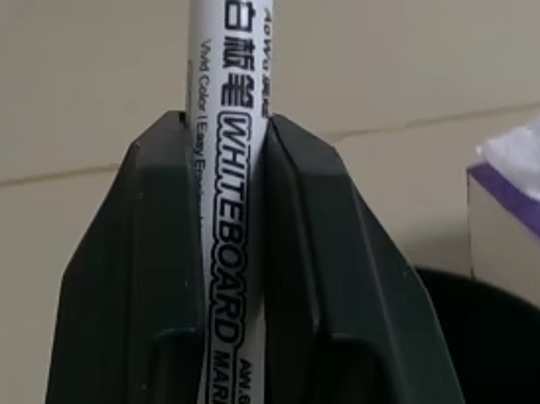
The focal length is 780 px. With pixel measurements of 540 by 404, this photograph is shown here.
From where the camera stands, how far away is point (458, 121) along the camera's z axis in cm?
43.2

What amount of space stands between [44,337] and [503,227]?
0.193 metres

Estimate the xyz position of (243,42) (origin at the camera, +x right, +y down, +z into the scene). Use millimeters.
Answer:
(-4, -24, 118)

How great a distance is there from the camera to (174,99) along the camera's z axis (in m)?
0.496

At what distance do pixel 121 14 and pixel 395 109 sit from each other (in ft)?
0.953

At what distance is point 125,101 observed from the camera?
1.653ft

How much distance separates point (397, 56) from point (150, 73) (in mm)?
166

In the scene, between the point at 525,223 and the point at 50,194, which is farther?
the point at 50,194

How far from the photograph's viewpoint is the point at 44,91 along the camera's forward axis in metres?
0.538

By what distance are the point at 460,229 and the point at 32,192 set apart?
0.231m

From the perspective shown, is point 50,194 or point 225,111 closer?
point 225,111

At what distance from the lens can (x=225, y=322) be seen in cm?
11.4

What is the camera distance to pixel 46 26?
0.642 m

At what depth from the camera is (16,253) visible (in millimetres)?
390

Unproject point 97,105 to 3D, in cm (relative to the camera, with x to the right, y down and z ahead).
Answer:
(-11.6, -6.4, 50.7)

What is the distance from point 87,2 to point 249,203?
0.609 meters

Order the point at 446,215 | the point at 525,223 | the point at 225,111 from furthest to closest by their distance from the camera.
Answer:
the point at 446,215
the point at 525,223
the point at 225,111

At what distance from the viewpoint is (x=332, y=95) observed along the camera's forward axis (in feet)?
1.551

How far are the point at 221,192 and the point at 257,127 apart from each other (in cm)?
1.2

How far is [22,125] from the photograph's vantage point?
19.77 inches

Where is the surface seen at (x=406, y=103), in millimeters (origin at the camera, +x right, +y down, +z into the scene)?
(76, -56, 452)

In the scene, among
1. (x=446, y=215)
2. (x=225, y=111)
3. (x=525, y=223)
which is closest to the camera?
(x=225, y=111)
